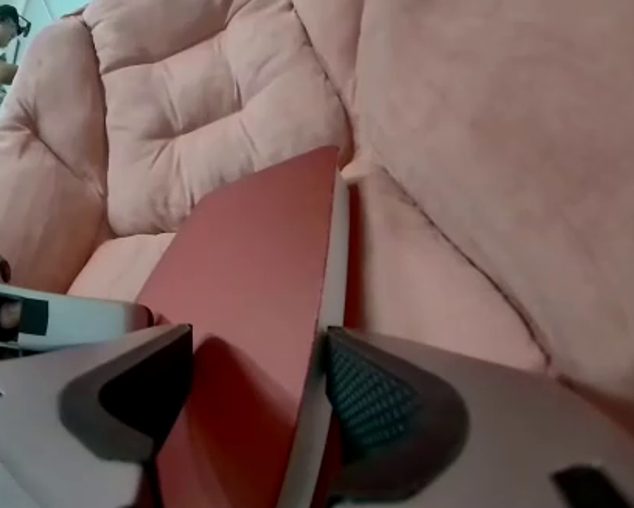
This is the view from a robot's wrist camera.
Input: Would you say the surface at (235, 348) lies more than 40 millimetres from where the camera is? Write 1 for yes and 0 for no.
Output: 1
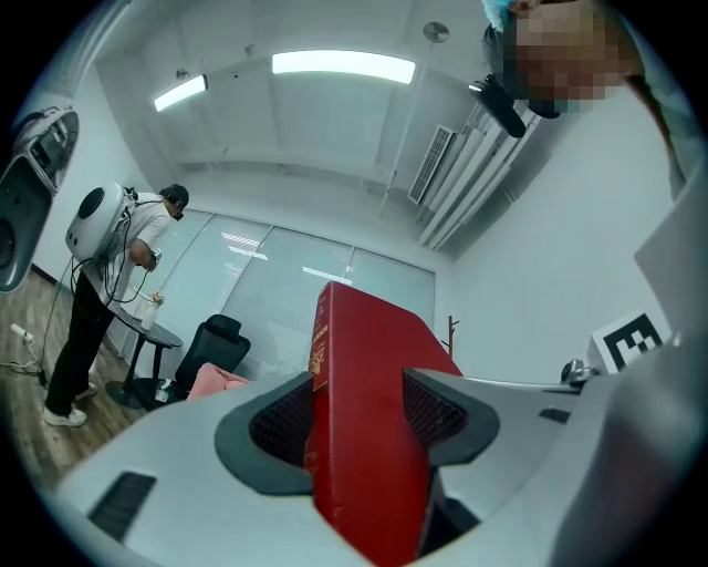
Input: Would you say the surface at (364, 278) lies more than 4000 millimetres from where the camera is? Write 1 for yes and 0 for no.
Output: 0
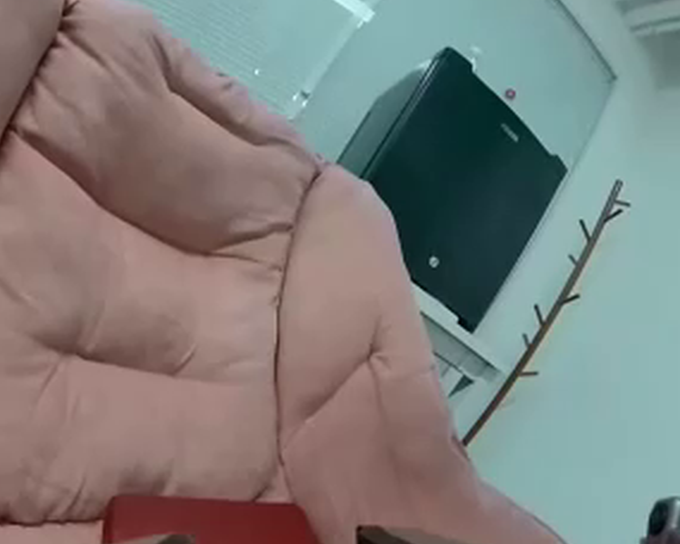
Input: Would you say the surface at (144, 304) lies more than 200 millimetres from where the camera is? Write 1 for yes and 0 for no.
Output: 1
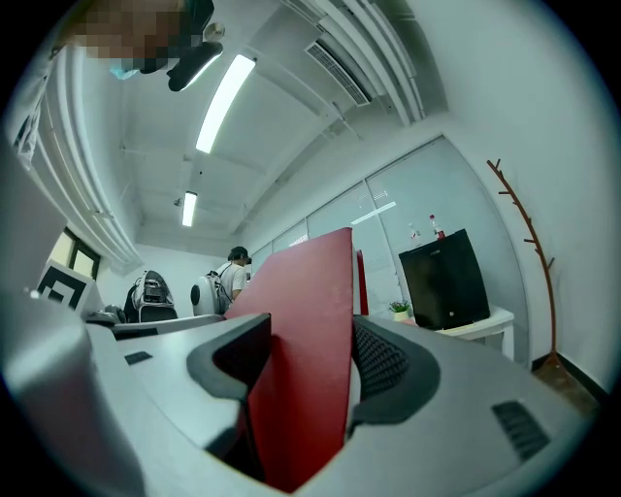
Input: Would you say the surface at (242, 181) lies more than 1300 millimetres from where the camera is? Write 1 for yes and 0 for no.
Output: 1
